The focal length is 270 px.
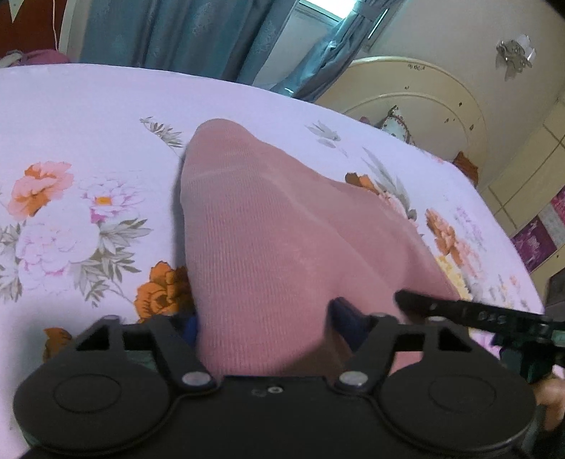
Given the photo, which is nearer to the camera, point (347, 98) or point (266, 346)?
point (266, 346)

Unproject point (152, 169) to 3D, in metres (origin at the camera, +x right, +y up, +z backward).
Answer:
(-0.107, 0.051, -0.198)

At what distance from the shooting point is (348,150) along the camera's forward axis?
1.231 ft

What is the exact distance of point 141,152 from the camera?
0.204m

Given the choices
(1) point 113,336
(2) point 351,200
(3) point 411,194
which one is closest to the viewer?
(1) point 113,336

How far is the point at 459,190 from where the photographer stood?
0.586m

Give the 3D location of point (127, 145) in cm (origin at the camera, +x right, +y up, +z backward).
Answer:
(-13.8, 7.6, -20.2)

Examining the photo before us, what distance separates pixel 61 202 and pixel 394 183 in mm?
420

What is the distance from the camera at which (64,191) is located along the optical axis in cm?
14.8

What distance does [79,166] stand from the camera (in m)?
0.166

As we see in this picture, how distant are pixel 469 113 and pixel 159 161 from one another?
1.951 meters

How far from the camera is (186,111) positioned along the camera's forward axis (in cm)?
27.0

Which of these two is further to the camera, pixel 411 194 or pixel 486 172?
pixel 486 172

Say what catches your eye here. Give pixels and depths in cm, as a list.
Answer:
- floral bedsheet (67,115): 18.9 cm
- small pink ribbed garment (253,229): 14.0 cm
- cream headboard (425,90): 123.4 cm

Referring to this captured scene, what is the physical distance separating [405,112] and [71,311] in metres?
1.669

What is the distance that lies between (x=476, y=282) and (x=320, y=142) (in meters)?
0.326

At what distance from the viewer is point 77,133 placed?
0.182 metres

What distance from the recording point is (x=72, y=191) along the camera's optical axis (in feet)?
0.496
